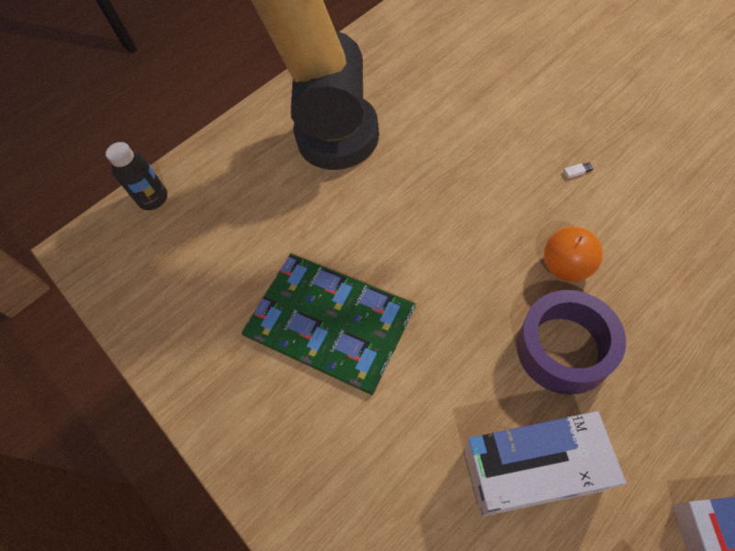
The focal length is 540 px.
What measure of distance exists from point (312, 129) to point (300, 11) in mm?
161

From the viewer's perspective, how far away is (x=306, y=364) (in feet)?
2.081

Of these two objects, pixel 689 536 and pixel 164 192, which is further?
pixel 164 192

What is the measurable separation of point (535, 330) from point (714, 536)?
0.242 meters

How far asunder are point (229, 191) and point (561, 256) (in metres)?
0.460

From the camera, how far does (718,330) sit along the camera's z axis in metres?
0.614

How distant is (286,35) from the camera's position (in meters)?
0.597

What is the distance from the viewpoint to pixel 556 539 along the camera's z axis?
0.532 metres

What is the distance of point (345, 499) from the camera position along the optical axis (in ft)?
1.859

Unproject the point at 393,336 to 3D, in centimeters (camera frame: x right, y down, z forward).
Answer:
(3.1, 7.2, 63.6)

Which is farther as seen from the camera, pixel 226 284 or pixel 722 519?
pixel 226 284

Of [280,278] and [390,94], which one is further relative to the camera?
[390,94]

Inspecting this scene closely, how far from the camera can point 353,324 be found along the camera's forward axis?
64.7 centimetres

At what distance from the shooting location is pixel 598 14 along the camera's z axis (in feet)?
2.852

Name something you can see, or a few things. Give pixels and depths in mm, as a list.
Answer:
- bottle [136,176]: 707 mm
- USB stick [577,170]: 723 mm
- box [542,464]: 500 mm

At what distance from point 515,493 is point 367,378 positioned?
0.662 ft

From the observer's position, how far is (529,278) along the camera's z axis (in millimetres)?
665

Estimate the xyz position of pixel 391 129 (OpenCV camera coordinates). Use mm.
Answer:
(36, -216, 796)
